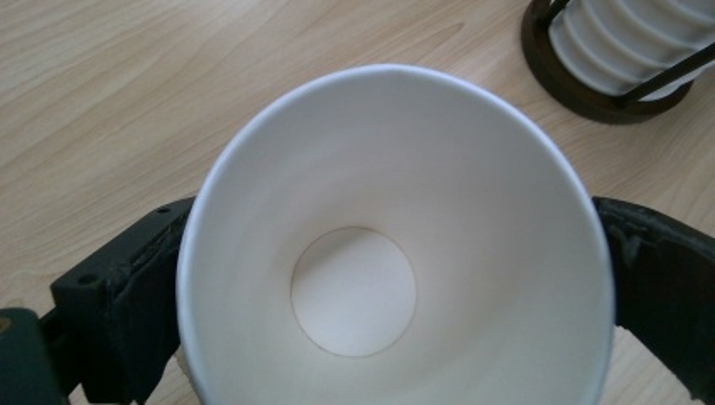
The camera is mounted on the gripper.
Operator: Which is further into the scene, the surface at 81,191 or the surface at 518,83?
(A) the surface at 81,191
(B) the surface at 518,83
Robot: B
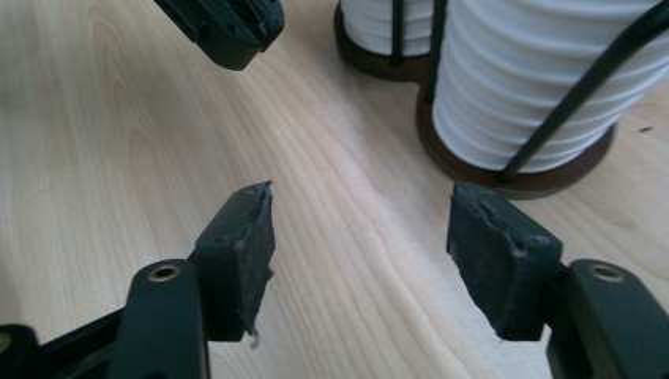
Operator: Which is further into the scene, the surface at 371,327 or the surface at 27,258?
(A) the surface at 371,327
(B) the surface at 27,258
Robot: B
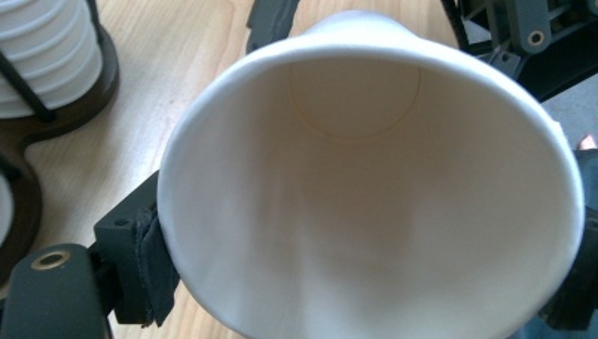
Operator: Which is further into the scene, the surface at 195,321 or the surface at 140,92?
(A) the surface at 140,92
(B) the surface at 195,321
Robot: A
